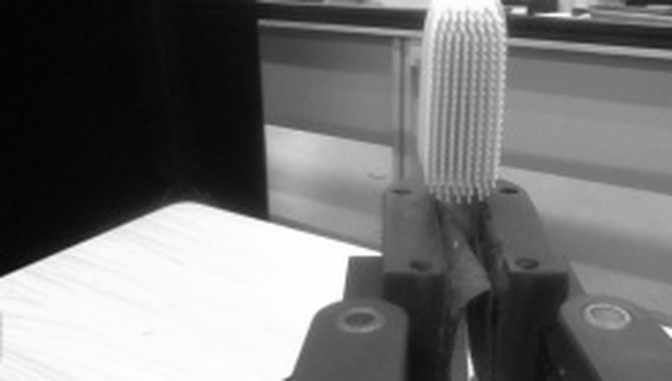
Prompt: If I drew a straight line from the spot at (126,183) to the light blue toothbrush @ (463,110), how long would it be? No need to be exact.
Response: 1.6 metres

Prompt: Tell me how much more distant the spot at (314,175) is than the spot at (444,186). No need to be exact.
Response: 2.4 metres

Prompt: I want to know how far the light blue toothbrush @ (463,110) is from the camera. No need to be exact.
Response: 0.1 metres

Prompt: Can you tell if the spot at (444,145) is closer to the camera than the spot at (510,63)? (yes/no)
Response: Yes

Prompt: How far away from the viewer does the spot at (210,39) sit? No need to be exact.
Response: 1.4 metres

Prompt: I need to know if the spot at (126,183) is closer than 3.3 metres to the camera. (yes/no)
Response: Yes

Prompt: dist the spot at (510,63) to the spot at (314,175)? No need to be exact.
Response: 1.2 metres

